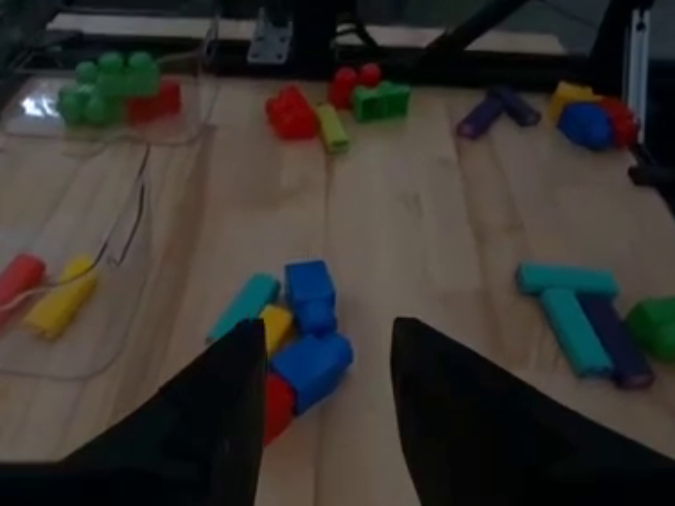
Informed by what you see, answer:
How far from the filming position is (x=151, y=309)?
0.449m

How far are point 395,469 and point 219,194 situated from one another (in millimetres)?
310

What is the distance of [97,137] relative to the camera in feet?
2.025

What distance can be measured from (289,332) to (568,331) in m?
0.208

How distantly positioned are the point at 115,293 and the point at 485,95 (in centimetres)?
51.5

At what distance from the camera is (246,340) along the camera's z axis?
0.094m

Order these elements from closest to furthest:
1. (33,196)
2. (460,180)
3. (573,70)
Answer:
(33,196)
(460,180)
(573,70)

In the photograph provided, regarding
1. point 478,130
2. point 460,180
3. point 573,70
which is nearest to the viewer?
point 460,180

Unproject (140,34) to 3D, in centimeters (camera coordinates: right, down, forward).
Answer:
(-27.2, -30.2, 77.9)

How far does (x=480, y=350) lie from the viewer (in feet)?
1.473

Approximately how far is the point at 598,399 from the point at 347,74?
0.442 meters

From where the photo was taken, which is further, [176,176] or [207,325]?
[176,176]

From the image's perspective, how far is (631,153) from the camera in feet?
2.195

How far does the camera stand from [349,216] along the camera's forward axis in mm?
551

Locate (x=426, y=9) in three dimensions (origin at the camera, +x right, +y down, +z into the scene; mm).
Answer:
(451, -1250, 3025)

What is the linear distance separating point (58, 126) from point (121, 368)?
0.356 meters

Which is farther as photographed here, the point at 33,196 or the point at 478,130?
the point at 478,130

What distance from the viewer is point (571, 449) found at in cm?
6.4

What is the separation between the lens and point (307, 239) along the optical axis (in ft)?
1.717

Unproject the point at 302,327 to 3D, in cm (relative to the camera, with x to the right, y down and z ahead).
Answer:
(-2.6, 5.5, 42.7)

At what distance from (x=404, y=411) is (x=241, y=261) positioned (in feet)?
1.340

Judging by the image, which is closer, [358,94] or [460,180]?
[460,180]

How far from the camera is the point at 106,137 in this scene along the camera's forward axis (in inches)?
24.34
